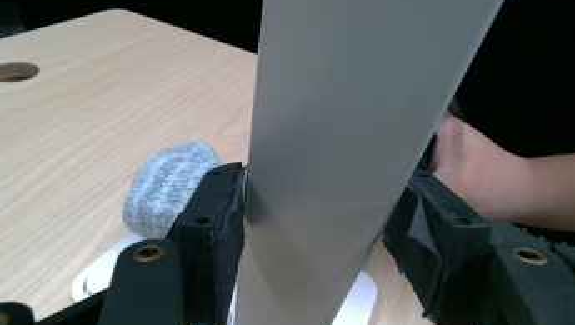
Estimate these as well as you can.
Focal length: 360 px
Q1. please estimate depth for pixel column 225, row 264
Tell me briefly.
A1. I'd say 78 mm.

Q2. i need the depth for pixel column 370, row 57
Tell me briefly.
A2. About 65 mm from the camera.

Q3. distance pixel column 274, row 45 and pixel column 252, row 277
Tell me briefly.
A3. Estimated: 82 mm.

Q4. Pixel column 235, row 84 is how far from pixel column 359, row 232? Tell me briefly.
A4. roughly 403 mm

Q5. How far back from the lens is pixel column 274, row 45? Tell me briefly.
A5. 69 mm from the camera.

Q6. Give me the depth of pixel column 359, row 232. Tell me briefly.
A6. 91 mm or so.

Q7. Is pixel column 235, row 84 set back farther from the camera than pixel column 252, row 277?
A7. Yes.

